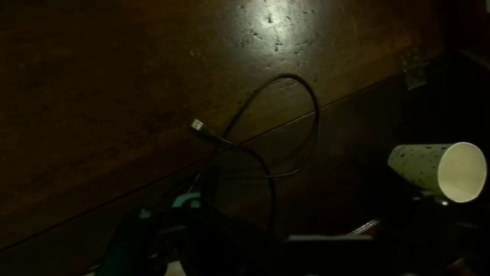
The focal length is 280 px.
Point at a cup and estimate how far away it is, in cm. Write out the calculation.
Location: (436, 167)
Endpoints: (428, 190), (447, 144)
Size in pixels = sqrt((447 - 428)^2 + (190 - 144)^2) = 50 px
Physical size ≈ 7.4 cm
Distance = focal length * physical size / size in pixels = 280 * 7.4 / 50 = 41.4 cm
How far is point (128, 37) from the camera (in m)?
0.371
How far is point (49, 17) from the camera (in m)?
0.346
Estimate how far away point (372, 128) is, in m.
0.483
